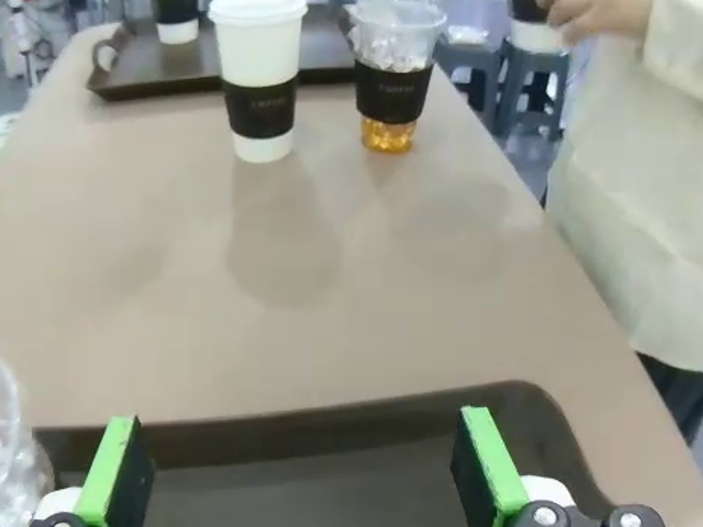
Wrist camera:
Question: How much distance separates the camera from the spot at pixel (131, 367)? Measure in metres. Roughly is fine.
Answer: about 0.36 metres

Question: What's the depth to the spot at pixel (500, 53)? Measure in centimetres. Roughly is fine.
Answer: about 219 centimetres

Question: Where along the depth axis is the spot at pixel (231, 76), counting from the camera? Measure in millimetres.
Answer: about 487 millimetres

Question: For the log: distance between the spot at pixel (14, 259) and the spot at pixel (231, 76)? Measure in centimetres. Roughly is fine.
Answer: about 26 centimetres

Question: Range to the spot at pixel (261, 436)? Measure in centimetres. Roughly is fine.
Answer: about 31 centimetres

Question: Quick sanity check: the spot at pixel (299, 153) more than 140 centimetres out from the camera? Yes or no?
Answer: no

